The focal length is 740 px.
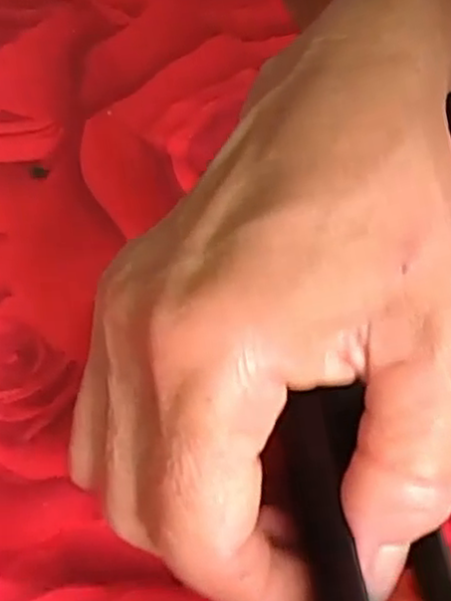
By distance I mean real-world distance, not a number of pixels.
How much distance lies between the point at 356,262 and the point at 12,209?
18.3cm

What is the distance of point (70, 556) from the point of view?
7.48 inches

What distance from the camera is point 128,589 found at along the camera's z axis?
184 mm

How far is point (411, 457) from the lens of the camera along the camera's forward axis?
6.13 inches

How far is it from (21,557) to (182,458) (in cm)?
7.1

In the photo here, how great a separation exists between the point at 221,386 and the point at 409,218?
53mm

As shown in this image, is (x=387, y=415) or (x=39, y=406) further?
(x=39, y=406)

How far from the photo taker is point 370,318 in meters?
0.16

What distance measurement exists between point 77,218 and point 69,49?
149 millimetres

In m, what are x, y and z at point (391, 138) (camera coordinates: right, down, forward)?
(0.035, -0.035, 0.160)

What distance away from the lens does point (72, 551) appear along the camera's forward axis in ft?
0.63

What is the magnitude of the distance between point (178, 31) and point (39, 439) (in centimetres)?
29.6

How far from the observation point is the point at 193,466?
14.4 centimetres

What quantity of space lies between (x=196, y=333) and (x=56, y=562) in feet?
0.28

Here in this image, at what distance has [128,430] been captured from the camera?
0.16m

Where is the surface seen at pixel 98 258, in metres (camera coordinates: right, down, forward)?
(-0.047, -0.016, 0.272)

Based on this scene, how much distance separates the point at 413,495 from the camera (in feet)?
0.52

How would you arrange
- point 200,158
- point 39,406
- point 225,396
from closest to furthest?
point 225,396 → point 39,406 → point 200,158

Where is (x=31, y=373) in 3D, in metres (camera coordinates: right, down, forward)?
(-0.061, 0.023, 0.232)

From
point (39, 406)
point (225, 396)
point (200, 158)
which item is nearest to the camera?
point (225, 396)

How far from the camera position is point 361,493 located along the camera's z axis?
161mm

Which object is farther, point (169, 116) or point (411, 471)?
point (169, 116)

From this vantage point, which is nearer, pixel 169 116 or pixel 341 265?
pixel 341 265
